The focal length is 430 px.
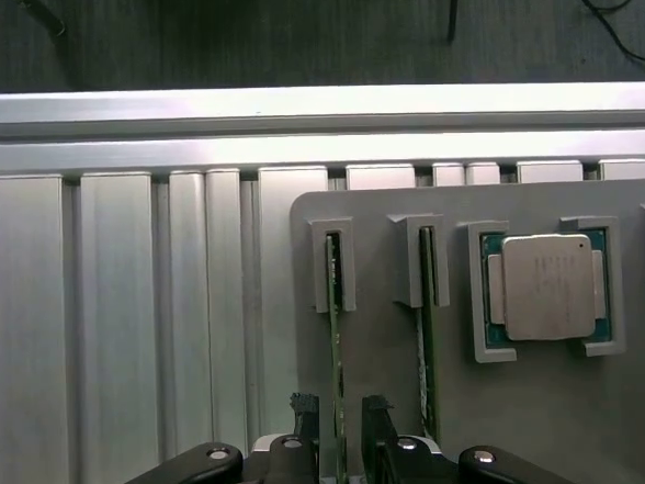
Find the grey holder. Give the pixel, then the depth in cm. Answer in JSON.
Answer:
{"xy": [539, 417], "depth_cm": 18.8}

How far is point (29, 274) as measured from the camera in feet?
0.616

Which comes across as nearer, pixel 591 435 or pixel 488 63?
pixel 591 435

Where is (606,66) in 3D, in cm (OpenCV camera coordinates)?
(72.8, -45.1, 110.8)

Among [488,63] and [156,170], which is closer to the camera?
[156,170]

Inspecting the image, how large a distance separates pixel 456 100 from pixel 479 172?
3.5 centimetres

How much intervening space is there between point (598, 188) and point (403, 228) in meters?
0.098

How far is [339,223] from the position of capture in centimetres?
16.5

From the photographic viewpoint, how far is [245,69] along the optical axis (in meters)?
1.044

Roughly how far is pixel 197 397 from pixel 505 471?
13.6 centimetres

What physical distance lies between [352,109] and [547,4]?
1201 millimetres

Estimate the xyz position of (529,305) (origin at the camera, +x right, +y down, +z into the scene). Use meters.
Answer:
(0.085, 0.026, 0.176)

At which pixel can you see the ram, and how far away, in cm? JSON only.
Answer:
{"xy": [335, 352], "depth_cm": 16.4}

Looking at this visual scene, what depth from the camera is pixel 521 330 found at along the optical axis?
176 mm

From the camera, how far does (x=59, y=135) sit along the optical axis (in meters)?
0.194

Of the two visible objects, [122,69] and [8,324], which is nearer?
[8,324]

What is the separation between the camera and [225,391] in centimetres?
19.0

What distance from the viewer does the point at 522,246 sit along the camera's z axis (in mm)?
177

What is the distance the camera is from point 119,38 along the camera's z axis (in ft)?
3.388
